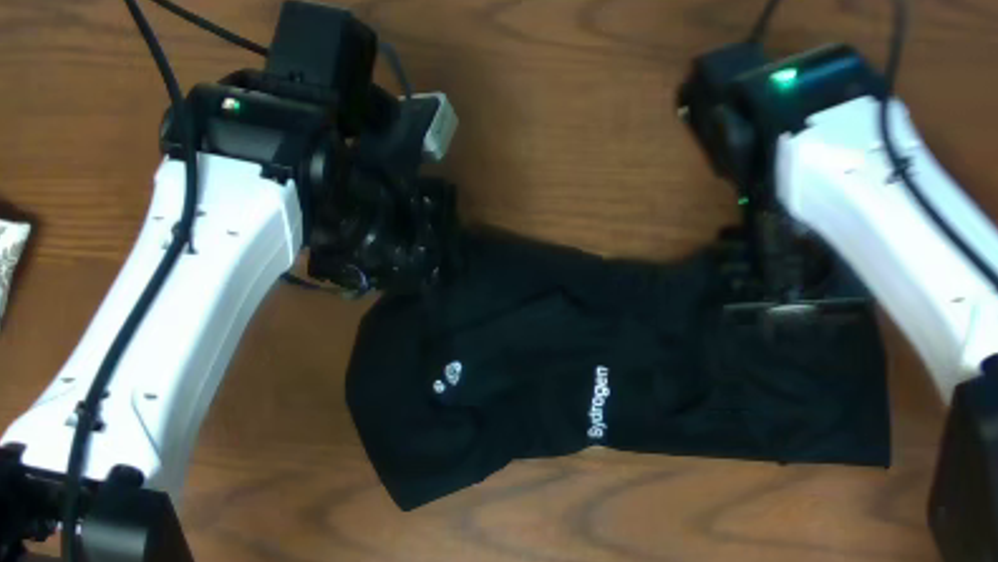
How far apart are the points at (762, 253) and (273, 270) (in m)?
0.323
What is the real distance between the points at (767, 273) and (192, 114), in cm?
37.8
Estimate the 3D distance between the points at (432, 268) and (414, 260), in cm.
1.5
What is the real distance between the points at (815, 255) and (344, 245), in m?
0.292
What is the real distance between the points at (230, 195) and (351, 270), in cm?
20.7
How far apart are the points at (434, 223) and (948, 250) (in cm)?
31.3
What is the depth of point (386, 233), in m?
0.697
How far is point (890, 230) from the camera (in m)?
0.548
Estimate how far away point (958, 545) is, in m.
0.533
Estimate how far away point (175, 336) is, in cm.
48.4
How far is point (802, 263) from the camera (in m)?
0.726
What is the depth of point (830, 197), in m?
0.593
